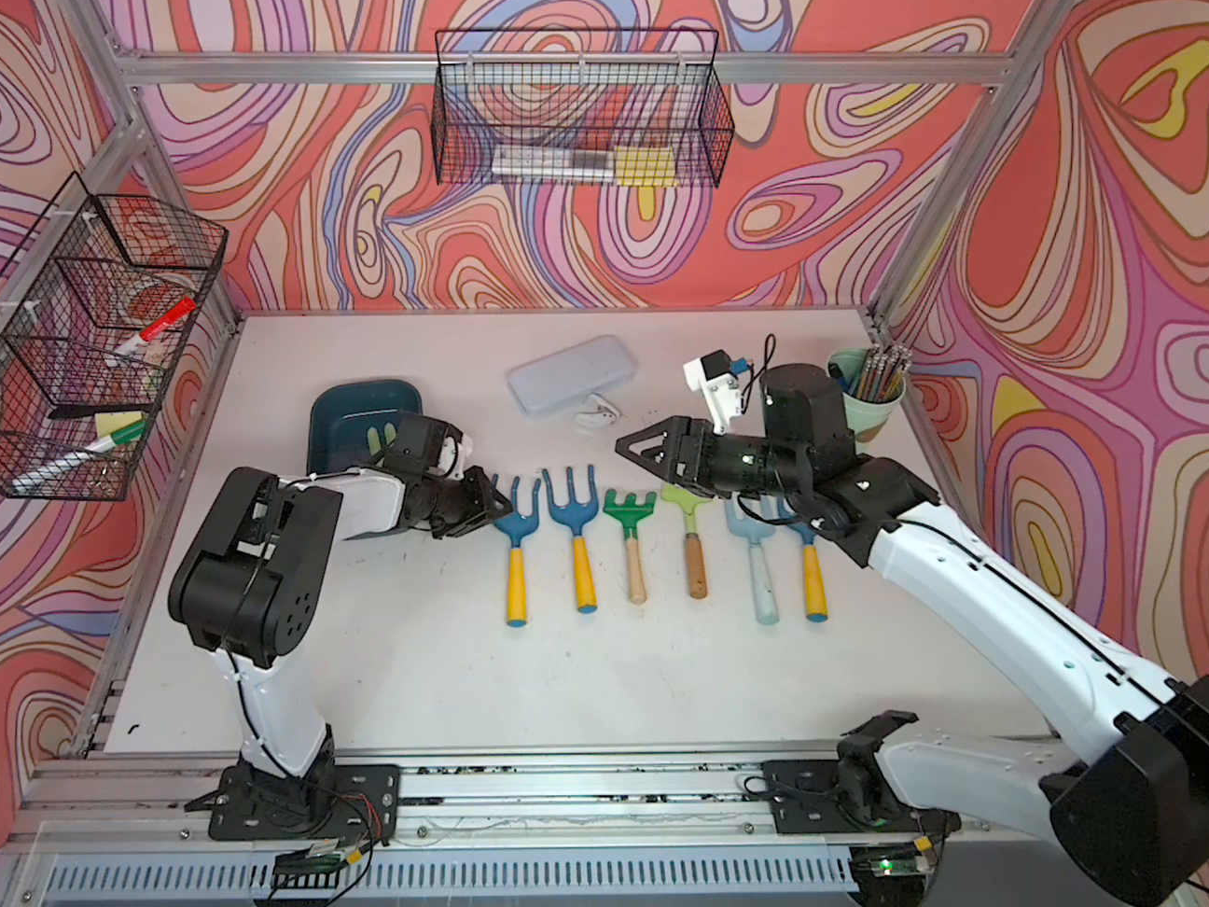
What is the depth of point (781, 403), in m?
0.598
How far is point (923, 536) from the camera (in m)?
0.517
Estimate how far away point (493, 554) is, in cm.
94.5
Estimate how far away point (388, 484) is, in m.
0.702
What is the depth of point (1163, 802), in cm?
38.1
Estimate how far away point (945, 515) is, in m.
0.530
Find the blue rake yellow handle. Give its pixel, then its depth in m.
(575, 515), 0.974 m
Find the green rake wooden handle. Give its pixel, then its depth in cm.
(631, 513), 97.2 cm
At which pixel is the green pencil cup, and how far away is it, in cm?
(848, 358), 98.7 cm
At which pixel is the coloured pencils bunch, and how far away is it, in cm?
(883, 364), 91.6 cm
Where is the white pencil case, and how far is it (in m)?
(573, 372), 1.121 m
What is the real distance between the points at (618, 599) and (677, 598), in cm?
7.9
